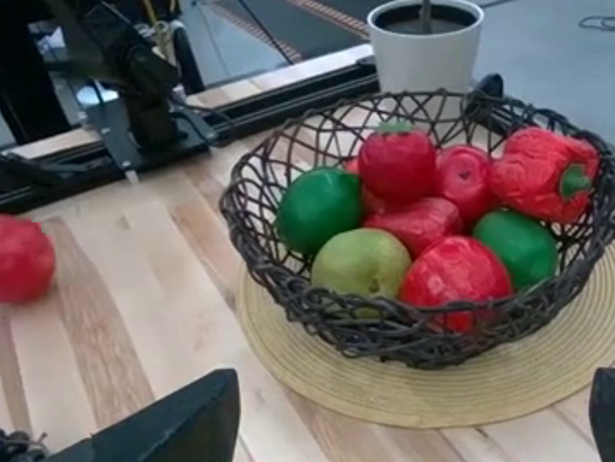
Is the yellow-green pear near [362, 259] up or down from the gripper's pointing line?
down
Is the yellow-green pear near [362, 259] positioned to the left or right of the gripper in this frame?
left
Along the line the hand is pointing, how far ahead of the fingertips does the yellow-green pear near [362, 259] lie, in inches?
12.2in
